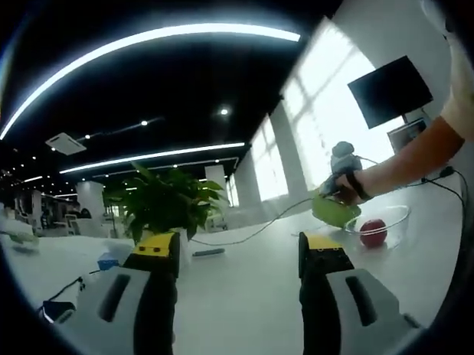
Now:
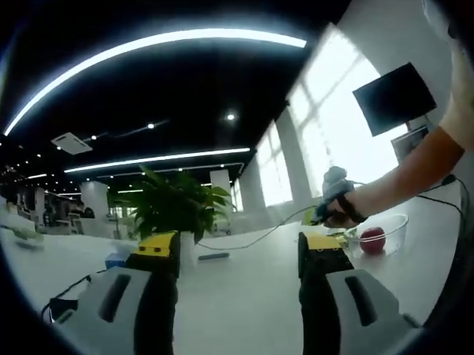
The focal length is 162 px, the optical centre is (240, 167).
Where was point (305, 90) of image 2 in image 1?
[299, 84]
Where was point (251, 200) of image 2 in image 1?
[246, 194]
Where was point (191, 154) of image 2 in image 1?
[185, 151]
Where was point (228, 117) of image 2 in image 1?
[221, 112]
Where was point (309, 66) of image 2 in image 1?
[303, 60]
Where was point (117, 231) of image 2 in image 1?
[114, 230]
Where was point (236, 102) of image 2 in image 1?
[230, 96]
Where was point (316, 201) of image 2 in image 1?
[312, 194]
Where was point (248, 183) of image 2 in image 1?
[243, 177]
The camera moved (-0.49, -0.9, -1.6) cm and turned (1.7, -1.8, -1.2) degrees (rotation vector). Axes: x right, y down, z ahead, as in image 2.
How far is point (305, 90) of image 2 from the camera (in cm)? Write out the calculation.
Match in image 1: (299, 84)
Lens distortion: too large to triangulate
Estimated depth ≈ 217.2 cm
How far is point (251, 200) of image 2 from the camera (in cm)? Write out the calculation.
Match in image 1: (246, 194)
Lens distortion: small
With the camera's turn undone = (246, 194) rotated by (-1.7, 1.8, 1.2) degrees = (251, 199)
Disparity in y = 199 − 200 = -1 px, too small to triangulate
Estimated depth ≈ 565.4 cm
